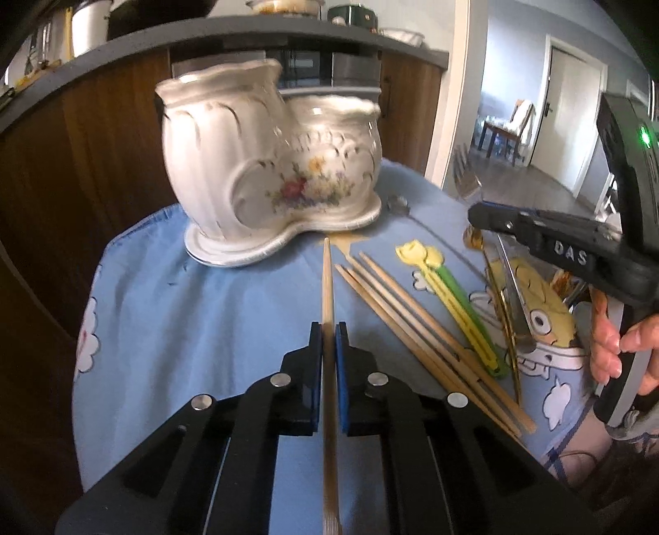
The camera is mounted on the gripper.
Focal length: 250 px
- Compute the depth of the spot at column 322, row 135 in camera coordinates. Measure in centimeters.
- It's roughly 15.8 centimeters from the lens.
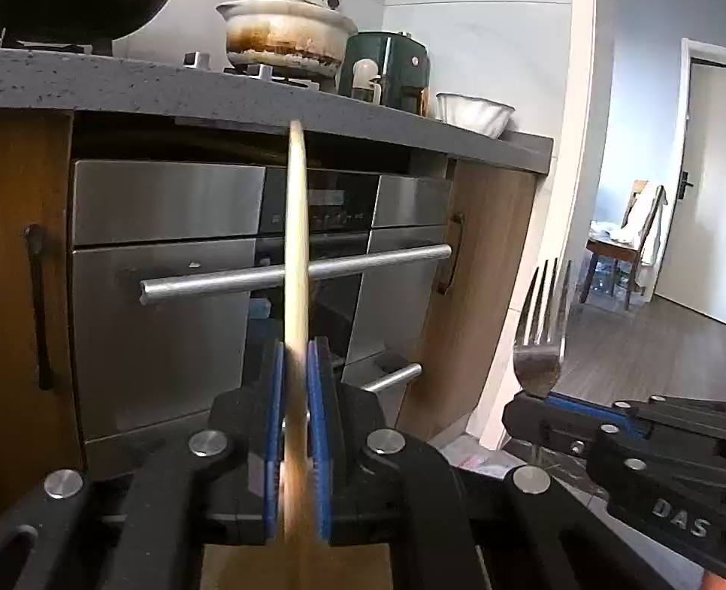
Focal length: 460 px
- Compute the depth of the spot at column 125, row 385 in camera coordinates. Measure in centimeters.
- It's roughly 41.5 centimeters from the lens.
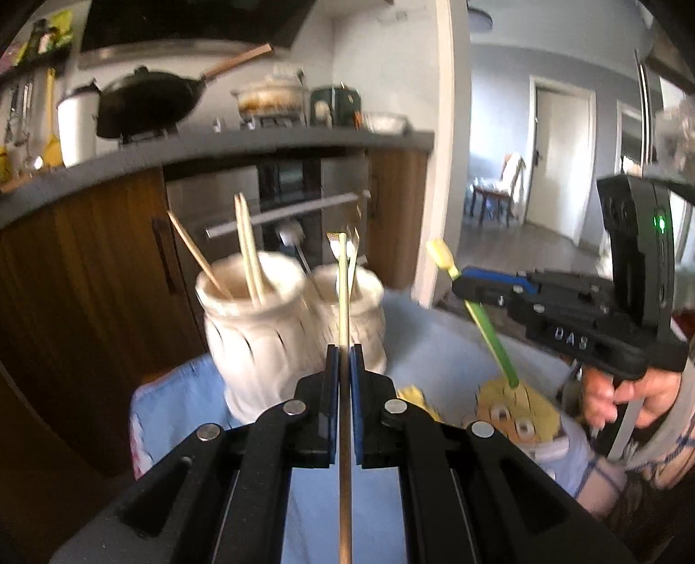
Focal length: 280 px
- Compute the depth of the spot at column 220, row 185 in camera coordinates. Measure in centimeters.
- It's roughly 47.8 centimeters from the lens.
